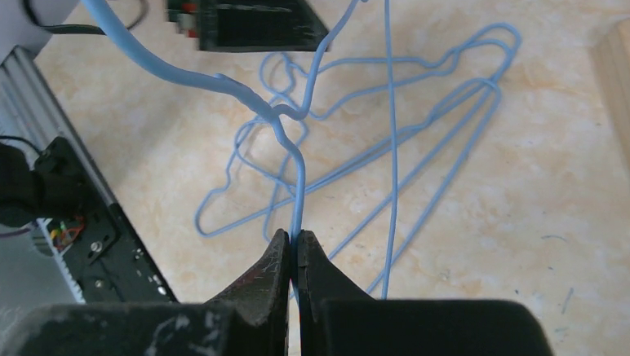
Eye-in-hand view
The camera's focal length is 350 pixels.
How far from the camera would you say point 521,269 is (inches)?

That's 12.7 in.

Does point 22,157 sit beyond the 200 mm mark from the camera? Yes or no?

yes

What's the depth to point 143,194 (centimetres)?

47.0 cm from the camera.

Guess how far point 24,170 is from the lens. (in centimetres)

It's 40.9 cm away.

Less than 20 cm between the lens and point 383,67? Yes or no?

no

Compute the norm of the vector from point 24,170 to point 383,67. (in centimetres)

About 43.5 cm apart.

